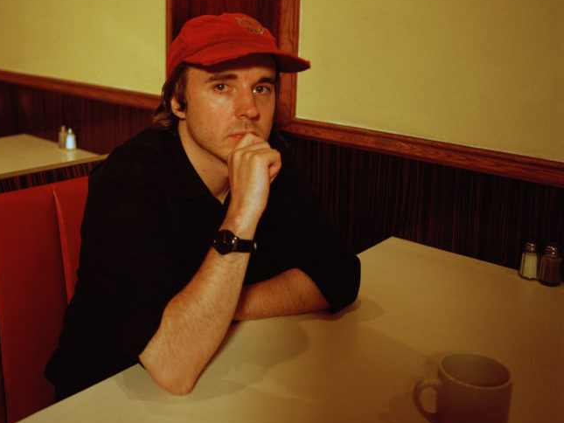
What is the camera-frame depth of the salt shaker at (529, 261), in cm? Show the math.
Opposite edges: (530, 242), (528, 280)
Actual size across the view ≈ 9.0 cm
Size in the image = √((530 − 528)² + (280 − 242)²) = 38 px
Focal length ≈ 620 px
Depth = focal length × actual size ÷ size in the image = 620 × 9.0 ÷ 38 = 146.8 cm
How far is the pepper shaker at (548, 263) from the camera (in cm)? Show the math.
Opposite edges: (550, 245), (549, 286)
Actual size across the view ≈ 9.6 cm
Size in the image = √((550 − 549)² + (286 − 245)²) = 41 px
Depth = focal length × actual size ÷ size in the image = 620 × 9.6 ÷ 41 = 145.2 cm
